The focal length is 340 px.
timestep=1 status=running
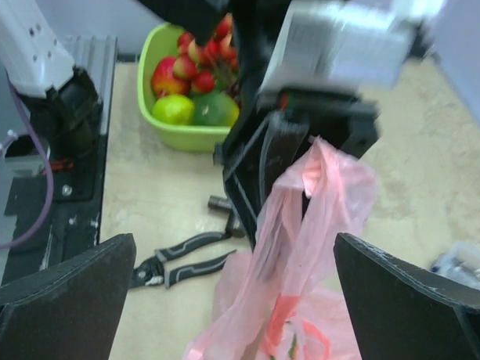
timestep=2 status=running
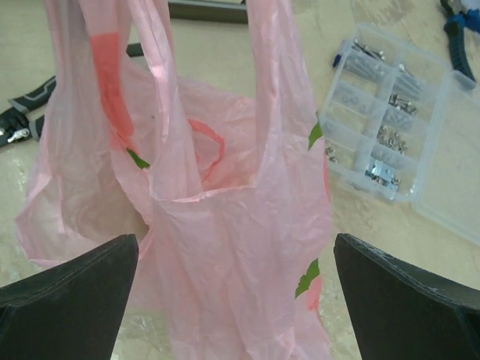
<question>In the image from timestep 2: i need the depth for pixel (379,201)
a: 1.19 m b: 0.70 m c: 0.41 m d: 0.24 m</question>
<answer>c: 0.41 m</answer>
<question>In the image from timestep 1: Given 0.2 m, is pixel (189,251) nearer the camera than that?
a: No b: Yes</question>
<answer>a: No</answer>
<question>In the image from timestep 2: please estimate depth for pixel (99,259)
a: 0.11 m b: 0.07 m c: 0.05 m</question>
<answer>a: 0.11 m</answer>
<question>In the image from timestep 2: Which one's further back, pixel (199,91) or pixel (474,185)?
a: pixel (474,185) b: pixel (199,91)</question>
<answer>a: pixel (474,185)</answer>
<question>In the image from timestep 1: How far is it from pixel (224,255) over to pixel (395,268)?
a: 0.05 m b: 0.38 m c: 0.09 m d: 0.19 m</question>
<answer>b: 0.38 m</answer>
